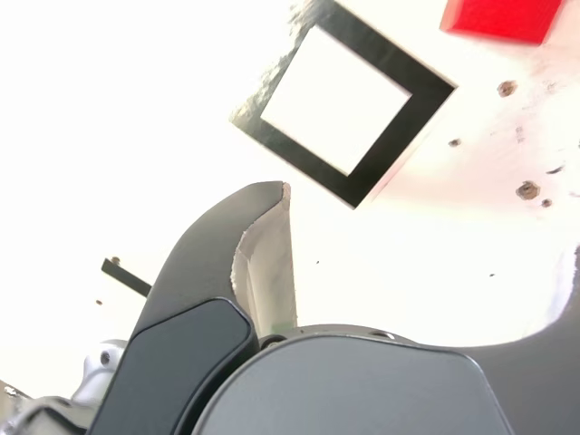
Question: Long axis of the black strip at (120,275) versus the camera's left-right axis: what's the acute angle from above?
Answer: Approx. 32°

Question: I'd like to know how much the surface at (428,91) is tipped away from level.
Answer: Approx. 0°

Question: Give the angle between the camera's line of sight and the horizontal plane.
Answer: Approx. 61°

